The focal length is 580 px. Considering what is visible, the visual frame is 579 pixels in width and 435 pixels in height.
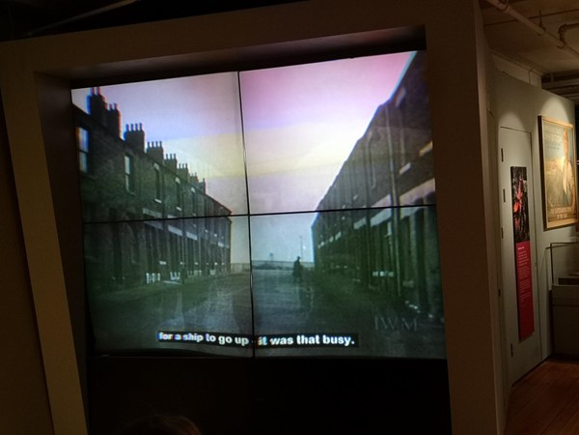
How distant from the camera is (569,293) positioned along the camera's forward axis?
6984 mm

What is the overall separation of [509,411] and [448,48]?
3491 millimetres

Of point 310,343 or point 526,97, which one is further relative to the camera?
point 526,97

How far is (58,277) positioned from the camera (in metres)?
4.61

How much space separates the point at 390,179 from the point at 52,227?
2.65 metres

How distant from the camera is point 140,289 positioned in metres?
4.87

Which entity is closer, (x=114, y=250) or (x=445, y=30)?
(x=445, y=30)

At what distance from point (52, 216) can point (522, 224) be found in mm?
4695

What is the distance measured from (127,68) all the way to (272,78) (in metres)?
1.15

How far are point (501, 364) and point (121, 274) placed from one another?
3316 millimetres

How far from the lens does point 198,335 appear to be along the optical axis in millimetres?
4754

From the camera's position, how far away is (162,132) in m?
4.73

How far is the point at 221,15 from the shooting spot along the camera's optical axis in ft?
13.6

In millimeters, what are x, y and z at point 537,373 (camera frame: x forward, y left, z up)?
(6535, -2779, -1750)

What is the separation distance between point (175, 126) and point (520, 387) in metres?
4.42

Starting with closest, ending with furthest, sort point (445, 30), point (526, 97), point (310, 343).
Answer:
point (445, 30)
point (310, 343)
point (526, 97)

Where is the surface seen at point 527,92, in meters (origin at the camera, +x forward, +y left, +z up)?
(6.62, -2.71, 1.42)

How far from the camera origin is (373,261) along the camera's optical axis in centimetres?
447

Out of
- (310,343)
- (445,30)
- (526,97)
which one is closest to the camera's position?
(445,30)

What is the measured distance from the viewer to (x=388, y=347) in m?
4.41

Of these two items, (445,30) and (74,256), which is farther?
(74,256)

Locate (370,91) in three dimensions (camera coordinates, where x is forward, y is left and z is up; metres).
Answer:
(4.36, -0.60, 0.94)

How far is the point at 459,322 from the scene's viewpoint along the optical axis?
13.0 ft
